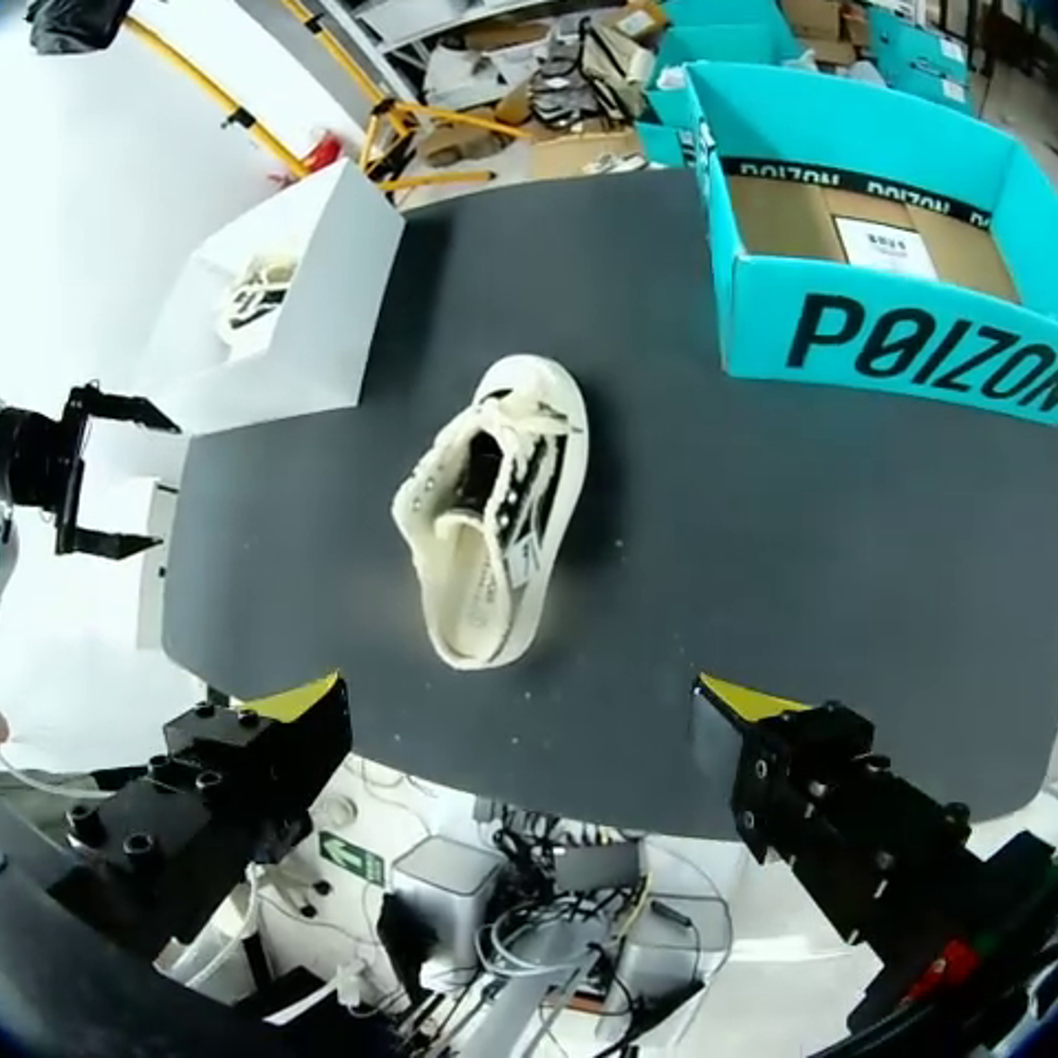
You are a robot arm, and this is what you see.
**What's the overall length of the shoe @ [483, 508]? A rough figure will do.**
25 centimeters

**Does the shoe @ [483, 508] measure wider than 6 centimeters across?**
Yes

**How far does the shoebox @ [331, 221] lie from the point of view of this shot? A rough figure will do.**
40 centimeters

